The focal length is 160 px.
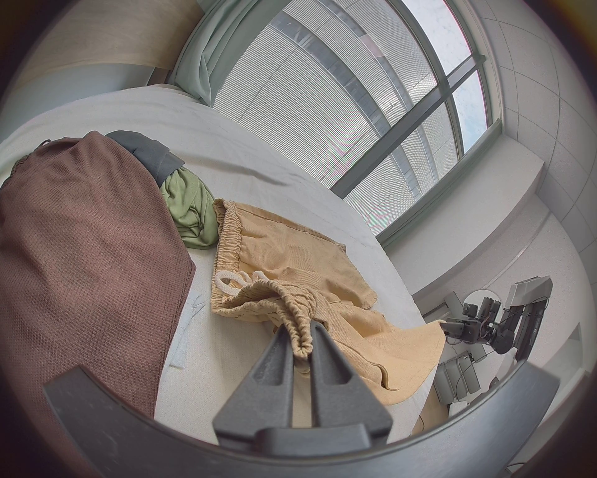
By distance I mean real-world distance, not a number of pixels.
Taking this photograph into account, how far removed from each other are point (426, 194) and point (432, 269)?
0.913 metres

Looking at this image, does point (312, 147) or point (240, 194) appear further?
point (312, 147)

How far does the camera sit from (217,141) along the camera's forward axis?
44.9 cm

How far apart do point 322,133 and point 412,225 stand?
5.162ft

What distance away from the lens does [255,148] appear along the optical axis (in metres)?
0.649

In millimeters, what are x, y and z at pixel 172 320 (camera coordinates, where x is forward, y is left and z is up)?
(119, 121, -77)

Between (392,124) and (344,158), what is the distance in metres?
0.576

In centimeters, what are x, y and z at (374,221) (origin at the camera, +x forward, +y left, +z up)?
(183.8, -92.2, 22.5)

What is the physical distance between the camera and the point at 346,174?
1424 mm

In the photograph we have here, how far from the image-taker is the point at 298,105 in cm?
89.8

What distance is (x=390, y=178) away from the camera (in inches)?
57.39

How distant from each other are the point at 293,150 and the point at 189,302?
1.251 m

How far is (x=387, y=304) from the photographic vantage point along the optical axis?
53.4 centimetres

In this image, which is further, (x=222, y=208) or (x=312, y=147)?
(x=312, y=147)

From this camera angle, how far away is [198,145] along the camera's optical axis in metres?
0.355

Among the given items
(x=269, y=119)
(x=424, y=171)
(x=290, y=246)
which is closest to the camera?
(x=290, y=246)

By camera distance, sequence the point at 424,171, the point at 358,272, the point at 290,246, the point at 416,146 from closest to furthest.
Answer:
the point at 290,246, the point at 358,272, the point at 416,146, the point at 424,171

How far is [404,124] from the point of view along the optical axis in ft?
3.524

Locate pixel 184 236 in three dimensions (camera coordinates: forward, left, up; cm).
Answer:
(19.1, 15.5, 0.5)

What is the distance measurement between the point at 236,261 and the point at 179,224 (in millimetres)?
94

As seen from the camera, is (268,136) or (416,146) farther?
(416,146)

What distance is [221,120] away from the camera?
64.8 centimetres

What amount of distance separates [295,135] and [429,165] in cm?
155.7
